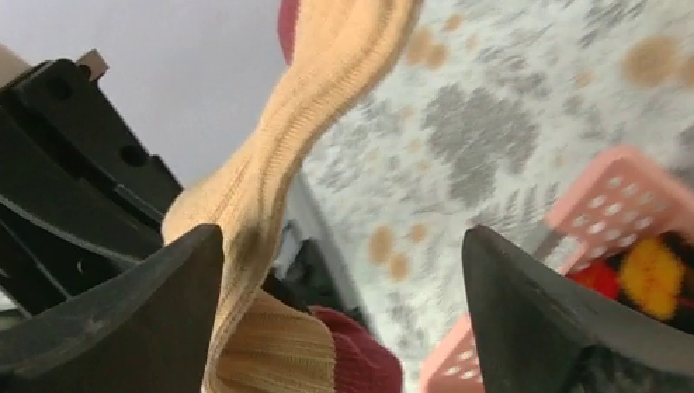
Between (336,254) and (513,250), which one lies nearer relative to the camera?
(513,250)

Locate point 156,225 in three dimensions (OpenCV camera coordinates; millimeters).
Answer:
(-63, 9, 200)

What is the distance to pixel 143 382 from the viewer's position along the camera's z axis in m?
0.09

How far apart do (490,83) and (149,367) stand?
50.1 centimetres

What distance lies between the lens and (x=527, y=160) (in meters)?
0.49

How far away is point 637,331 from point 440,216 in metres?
0.48

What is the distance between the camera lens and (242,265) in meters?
0.15

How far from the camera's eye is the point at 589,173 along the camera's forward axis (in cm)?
34.6

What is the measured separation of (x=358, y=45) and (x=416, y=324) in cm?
46.3

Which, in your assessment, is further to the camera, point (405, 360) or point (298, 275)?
point (298, 275)

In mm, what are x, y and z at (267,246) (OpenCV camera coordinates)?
(-19, 12, 150)

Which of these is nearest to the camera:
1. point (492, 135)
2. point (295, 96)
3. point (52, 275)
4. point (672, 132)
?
point (295, 96)

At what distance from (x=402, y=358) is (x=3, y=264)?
1.331ft

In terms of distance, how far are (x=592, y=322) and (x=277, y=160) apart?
0.08 m

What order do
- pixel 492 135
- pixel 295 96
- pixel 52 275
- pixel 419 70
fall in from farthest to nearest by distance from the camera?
pixel 419 70
pixel 492 135
pixel 52 275
pixel 295 96

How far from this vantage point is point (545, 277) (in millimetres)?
105

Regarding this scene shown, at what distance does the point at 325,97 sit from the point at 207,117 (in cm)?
73.5

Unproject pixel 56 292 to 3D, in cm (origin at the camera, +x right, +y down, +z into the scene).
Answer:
(-10.3, 3.4, 21.7)

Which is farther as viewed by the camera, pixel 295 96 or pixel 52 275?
pixel 52 275

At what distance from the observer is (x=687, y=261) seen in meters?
0.34

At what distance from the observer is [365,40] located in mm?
112

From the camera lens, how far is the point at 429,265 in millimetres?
556

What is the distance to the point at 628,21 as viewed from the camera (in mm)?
446
